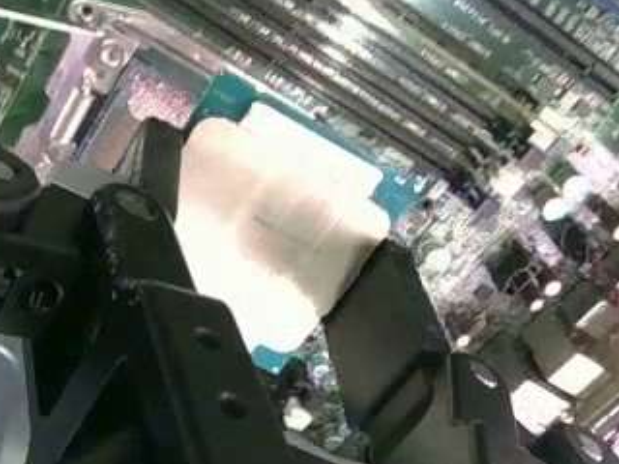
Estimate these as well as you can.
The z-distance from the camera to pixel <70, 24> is 22.3 centimetres.
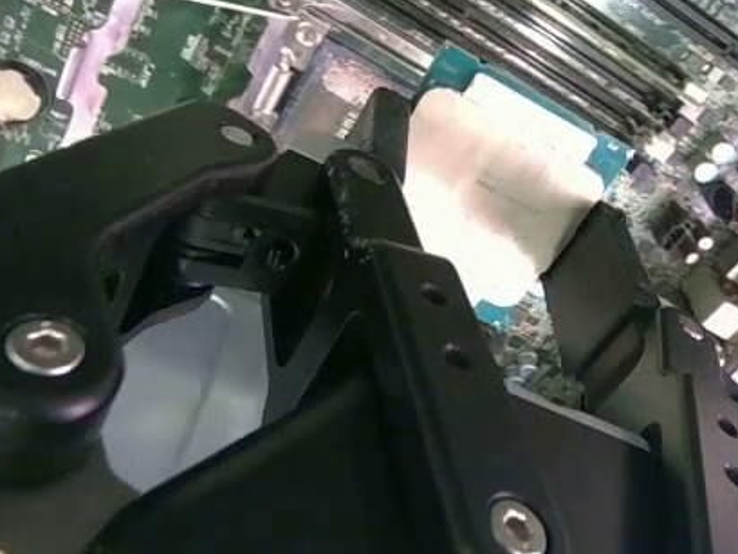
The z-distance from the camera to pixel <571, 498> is 7.9 centimetres.
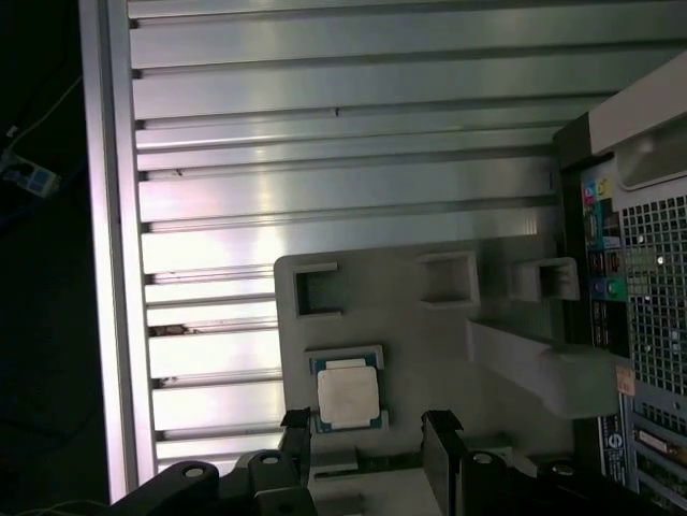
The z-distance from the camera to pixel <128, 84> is 32.4 centimetres.
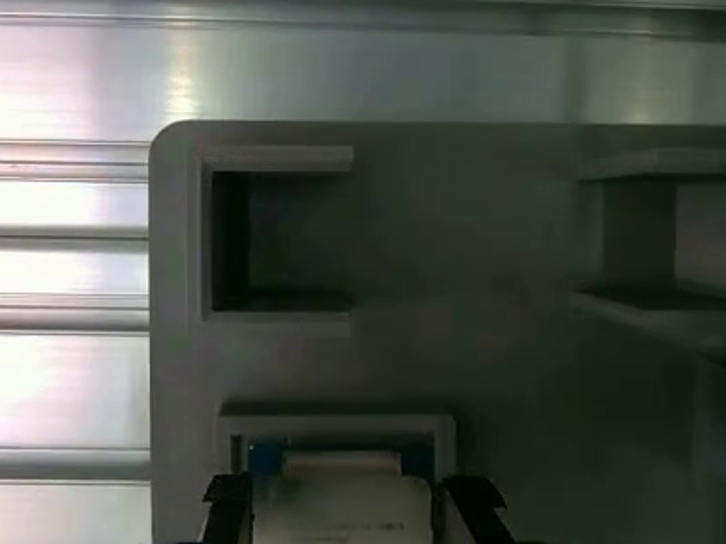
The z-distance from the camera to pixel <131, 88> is 17.4 centimetres.
